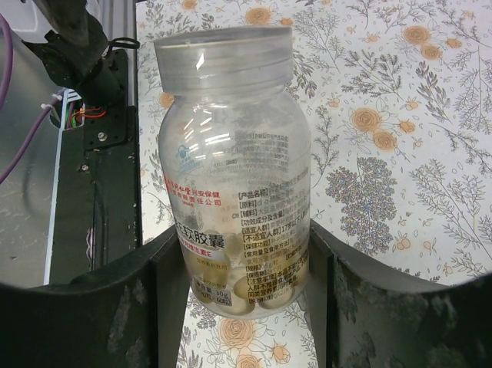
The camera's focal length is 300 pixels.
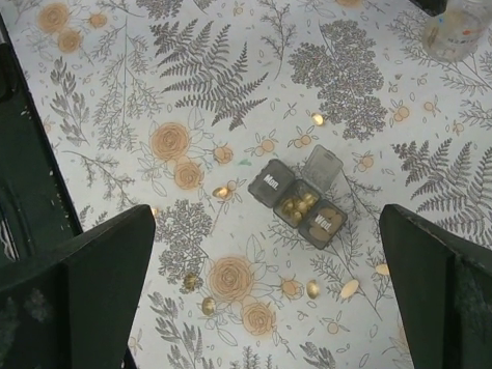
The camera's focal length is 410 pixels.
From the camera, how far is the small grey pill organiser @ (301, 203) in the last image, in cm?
35.3
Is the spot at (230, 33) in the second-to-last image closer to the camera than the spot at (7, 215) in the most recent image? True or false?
true
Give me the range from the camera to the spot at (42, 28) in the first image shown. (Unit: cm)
34.3
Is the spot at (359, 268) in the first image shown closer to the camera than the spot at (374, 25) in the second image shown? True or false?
true
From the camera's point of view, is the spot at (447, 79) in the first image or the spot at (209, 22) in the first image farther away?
spot at (209, 22) in the first image
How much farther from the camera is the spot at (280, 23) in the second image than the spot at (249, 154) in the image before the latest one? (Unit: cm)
33.4
